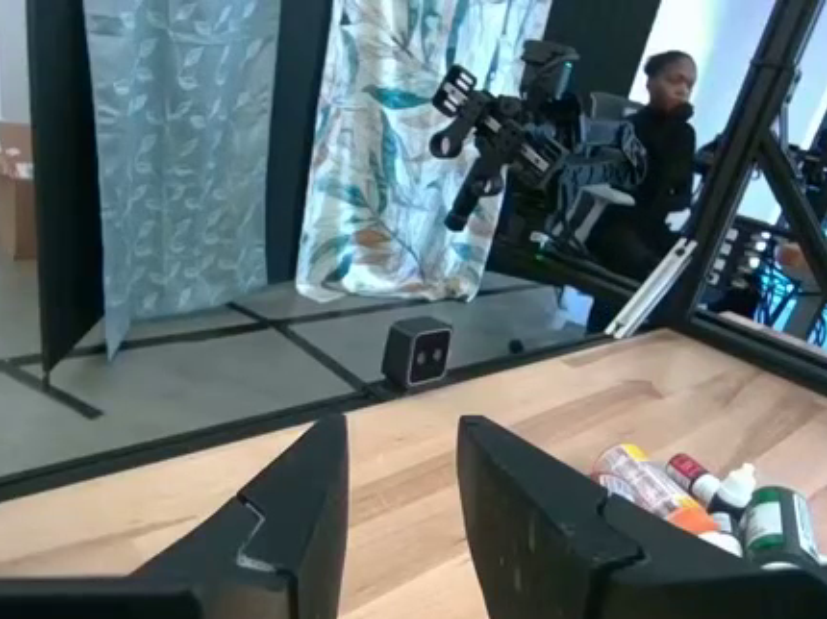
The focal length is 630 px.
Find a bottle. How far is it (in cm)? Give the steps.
Location: (626, 460)
Edge pixels: (604, 454), (717, 527)
Span in pixels = √((717 − 604)² + (527 − 454)²) = 135 px
True span ≈ 7.6 cm
Distance = focal length × true span ÷ span in pixels = 630 × 7.6 ÷ 135 = 35.5 cm
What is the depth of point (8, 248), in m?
2.638
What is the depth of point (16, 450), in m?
1.454
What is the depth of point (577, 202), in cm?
89.8
